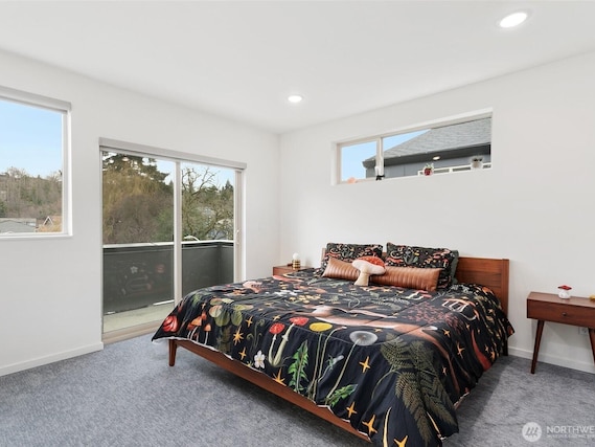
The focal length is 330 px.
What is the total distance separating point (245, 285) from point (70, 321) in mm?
1577

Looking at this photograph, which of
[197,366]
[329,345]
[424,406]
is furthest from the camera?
[197,366]

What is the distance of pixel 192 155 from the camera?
12.4ft

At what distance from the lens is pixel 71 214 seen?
9.31 ft

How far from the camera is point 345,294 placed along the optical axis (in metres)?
2.67

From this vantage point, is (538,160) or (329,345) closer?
(329,345)

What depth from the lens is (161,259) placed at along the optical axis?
3627 millimetres

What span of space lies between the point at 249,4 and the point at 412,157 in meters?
2.42

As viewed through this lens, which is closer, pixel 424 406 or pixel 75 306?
pixel 424 406

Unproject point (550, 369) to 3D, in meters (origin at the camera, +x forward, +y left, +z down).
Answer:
(2.72, -2.02, 1.17)

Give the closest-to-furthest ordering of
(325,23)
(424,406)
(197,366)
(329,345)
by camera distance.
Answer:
(424,406)
(329,345)
(325,23)
(197,366)

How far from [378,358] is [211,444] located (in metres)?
1.00

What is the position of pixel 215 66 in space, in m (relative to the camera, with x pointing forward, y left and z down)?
(2.75, 0.70, -1.33)

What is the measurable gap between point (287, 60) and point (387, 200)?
1.89 m

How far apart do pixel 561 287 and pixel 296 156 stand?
323 cm

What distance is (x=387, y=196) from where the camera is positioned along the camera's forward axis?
3770 millimetres

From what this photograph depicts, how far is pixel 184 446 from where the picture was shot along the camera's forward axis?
171 centimetres

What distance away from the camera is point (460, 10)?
2.12 metres

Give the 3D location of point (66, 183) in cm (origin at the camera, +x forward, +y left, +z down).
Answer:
(285, 208, -36)

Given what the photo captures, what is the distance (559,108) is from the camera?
9.19ft

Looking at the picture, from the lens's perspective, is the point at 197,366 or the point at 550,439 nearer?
the point at 550,439

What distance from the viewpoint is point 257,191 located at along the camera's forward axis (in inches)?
180

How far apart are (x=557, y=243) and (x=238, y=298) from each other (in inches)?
104
